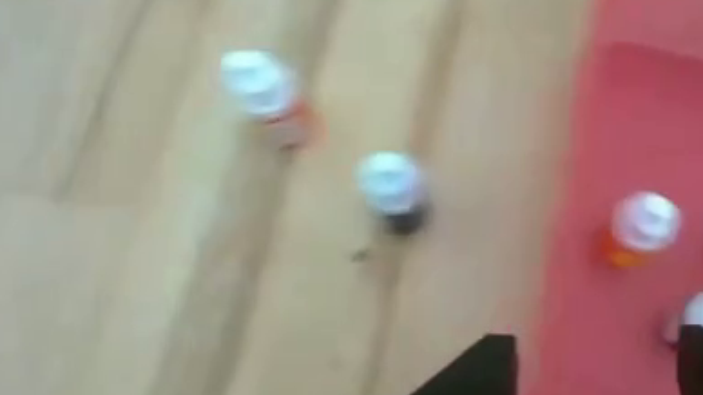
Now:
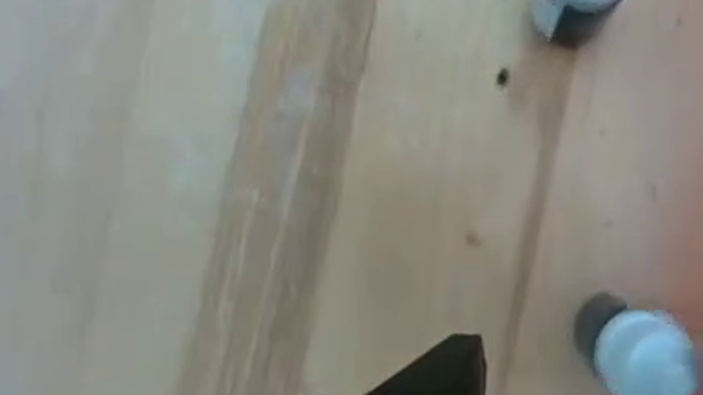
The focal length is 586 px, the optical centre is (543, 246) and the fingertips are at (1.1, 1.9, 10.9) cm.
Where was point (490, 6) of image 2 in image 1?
[354, 212]
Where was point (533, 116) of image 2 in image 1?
[379, 281]
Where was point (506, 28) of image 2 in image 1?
[364, 225]
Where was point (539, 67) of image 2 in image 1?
[383, 248]
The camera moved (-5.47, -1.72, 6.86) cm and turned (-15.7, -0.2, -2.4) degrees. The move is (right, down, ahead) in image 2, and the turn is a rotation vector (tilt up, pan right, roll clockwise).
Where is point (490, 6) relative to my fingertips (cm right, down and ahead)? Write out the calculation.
In image 1: (354, 212)
Lens distortion: small
With the camera's turn undone = (354, 212) rotated by (15.7, 0.2, 2.4) degrees = (351, 36)
Parallax in x = 351 - 490 = -139 px
Pixels from centre = 351 - 543 = -192 px
Depth = (focal length * move right - pixels from centre * move ahead) / parallax = (586 * (-5.47) - (-192) * 6.86) / (-139) = (-3205.42 - (-1317.12)) / (-139) = -1888.3 / (-139) = 13.6 cm
Right of the camera = (x - centre x) * depth / focal length = (490 - 543) * 13.6 / 586 = -1.2 cm
Down from the camera = (y - centre y) * depth / focal length = (6 - 246) * 13.6 / 586 = -5.6 cm
Offset = (right, down, depth) - fingertips = (-1.2, -5.6, 13.6) - (1.1, 1.9, 10.9) = (-2.3, -7.5, 2.7) cm
Is that point where the fingertips would close? no
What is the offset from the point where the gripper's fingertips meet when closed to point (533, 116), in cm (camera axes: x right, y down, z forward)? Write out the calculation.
In image 1: (379, 281)
Lens distortion: small
With the camera's turn undone = (379, 281) rotated by (15.7, 0.2, 2.4) degrees = (380, 111)
Parallax in x = 380 - 533 = -153 px
Pixels from centre = 380 - 543 = -163 px
Depth = (focal length * move right - pixels from centre * move ahead) / parallax = (586 * (-5.47) - (-163) * 6.86) / (-153) = (-3205.42 - (-1118.18)) / (-153) = -2087.24 / (-153) = 13.6 cm
Right of the camera = (x - centre x) * depth / focal length = (533 - 543) * 13.6 / 586 = -0.2 cm
Down from the camera = (y - centre y) * depth / focal length = (116 - 246) * 13.6 / 586 = -3.0 cm
Offset = (right, down, depth) - fingertips = (-0.2, -3.0, 13.6) - (1.1, 1.9, 10.9) = (-1.3, -4.9, 2.7) cm
Is that point where the fingertips would close? no
